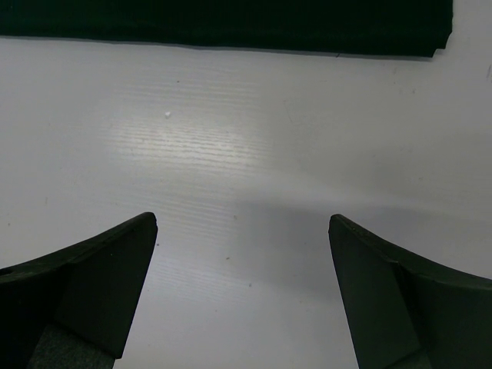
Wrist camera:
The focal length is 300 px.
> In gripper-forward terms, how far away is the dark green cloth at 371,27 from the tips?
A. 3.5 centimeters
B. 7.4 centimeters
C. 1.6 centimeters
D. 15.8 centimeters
D.
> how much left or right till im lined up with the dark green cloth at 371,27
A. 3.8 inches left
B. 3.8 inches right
B.
